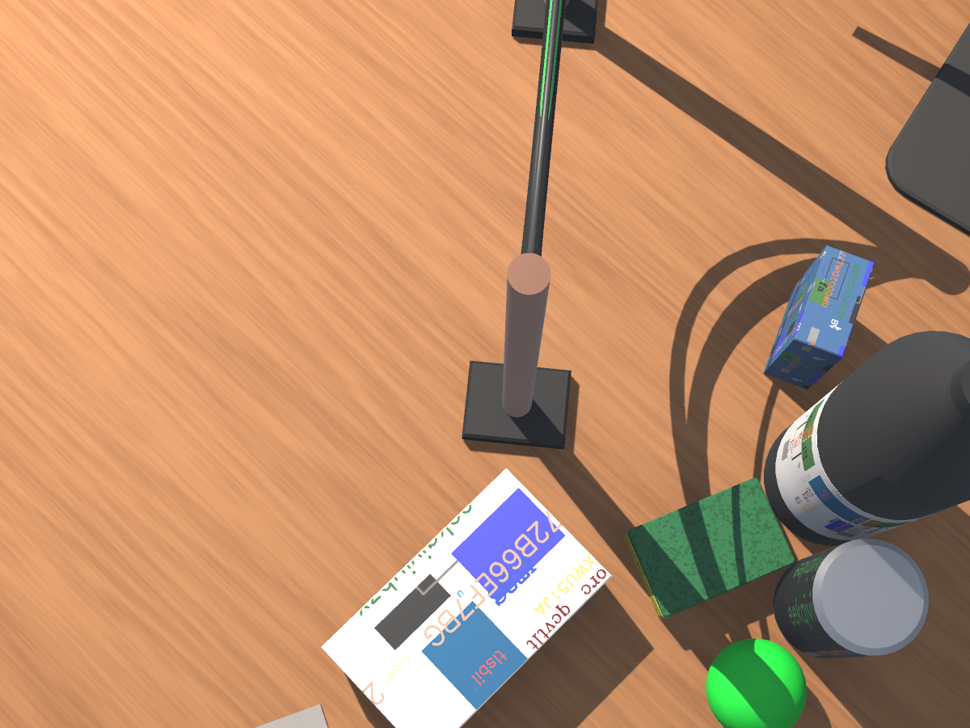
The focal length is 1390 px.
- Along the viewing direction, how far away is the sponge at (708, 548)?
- about 0.885 metres
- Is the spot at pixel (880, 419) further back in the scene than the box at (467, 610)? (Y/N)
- N
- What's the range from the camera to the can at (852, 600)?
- about 0.788 metres
